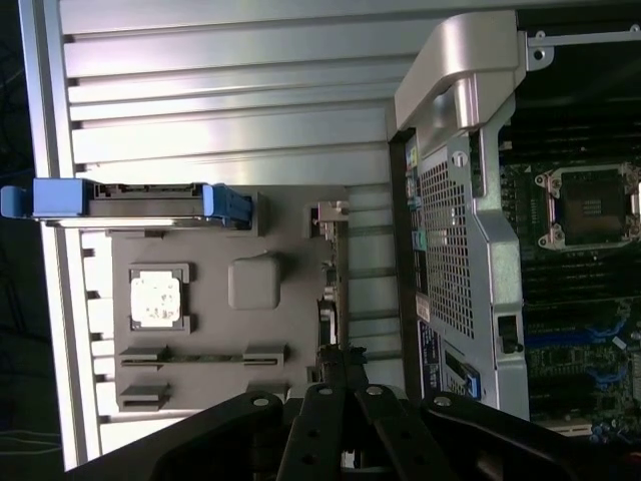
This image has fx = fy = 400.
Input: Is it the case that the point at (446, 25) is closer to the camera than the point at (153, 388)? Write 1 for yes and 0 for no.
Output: 1
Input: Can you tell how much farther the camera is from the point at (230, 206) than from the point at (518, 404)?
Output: Around 0.037 m
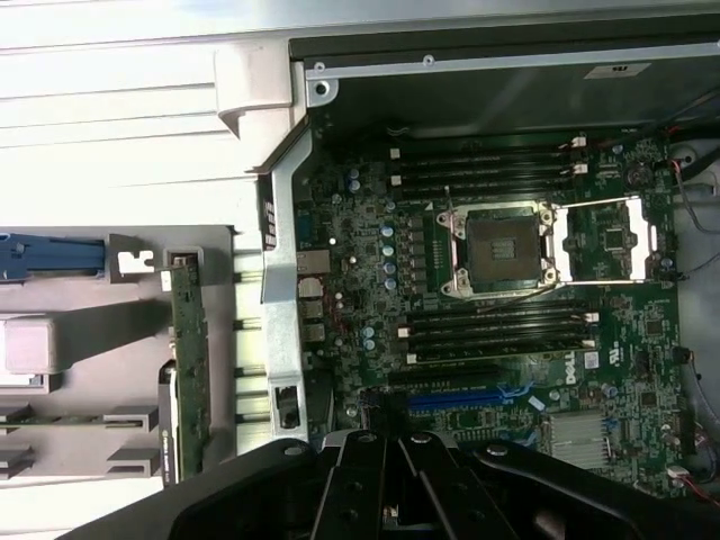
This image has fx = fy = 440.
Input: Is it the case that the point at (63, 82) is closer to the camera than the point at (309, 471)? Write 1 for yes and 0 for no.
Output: 0
